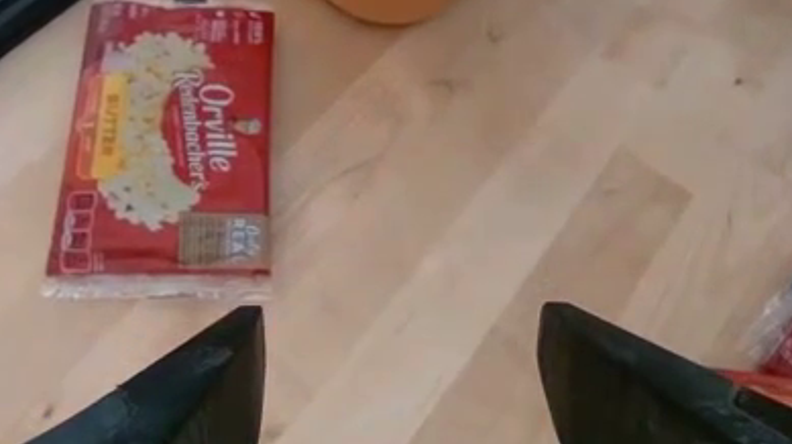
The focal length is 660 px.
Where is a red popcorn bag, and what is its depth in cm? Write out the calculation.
Pixel: (163, 196)
Edges: (68, 145), (270, 149)
Apparent span = √((270 - 68)² + (149 - 145)²) = 202 px
Actual span ≈ 10.1 cm
Distance = focal length · actual span / apparent span = 660 · 10.1 / 202 = 33.0 cm
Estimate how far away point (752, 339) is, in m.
0.330
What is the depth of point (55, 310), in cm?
30.8
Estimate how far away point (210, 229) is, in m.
0.319
